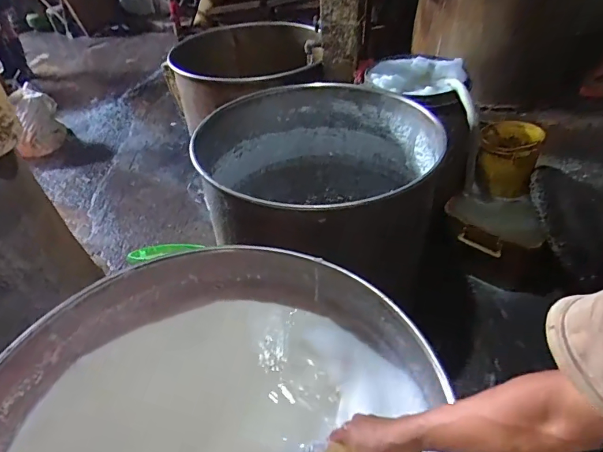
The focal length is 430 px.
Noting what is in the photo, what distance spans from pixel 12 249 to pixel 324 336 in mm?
894

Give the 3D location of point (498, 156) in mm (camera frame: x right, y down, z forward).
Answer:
(737, -261, 1611)

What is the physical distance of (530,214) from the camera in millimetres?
1573

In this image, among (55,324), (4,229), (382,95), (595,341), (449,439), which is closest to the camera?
(595,341)

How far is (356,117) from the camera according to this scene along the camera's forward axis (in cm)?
161.2

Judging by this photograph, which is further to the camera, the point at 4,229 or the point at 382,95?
the point at 382,95

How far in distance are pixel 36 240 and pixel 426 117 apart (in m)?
1.258

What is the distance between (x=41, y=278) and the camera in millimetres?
1240

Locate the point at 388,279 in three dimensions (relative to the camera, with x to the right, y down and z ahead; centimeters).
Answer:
(34.5, 21.5, 171.6)

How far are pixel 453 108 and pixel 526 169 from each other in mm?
418

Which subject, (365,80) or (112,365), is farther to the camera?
(365,80)

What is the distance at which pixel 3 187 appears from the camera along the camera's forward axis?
117.2 centimetres

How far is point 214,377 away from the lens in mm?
955

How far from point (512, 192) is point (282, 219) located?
89.3cm

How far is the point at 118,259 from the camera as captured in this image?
2014 mm

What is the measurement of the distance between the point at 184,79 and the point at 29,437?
56.47 inches

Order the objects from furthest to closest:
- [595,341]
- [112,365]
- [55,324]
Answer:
1. [112,365]
2. [55,324]
3. [595,341]

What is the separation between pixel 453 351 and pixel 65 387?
4.133 ft

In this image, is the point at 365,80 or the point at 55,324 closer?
the point at 55,324

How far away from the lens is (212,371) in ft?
3.138

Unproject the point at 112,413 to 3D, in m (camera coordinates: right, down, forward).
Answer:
(-0.390, 0.387, 0.887)

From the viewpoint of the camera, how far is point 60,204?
2.415 m

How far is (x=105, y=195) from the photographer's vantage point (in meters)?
2.446
